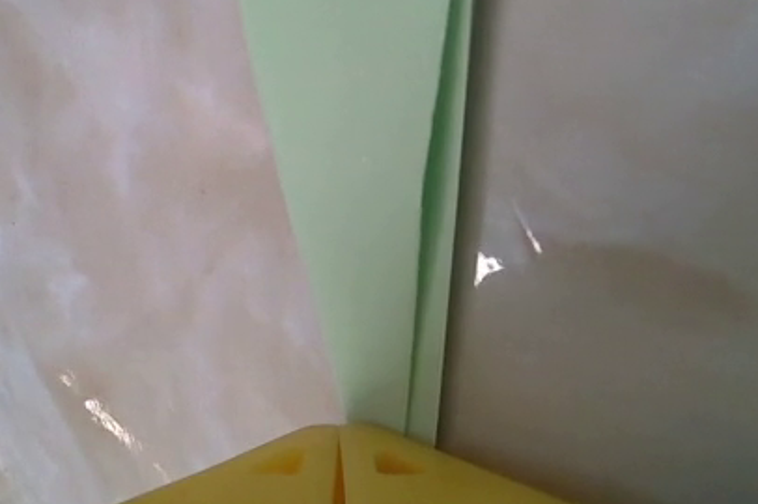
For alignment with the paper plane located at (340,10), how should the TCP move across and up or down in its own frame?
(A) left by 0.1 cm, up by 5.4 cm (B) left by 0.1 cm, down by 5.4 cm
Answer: (A)
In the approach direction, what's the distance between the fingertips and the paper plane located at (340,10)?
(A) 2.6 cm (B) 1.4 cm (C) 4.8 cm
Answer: (B)
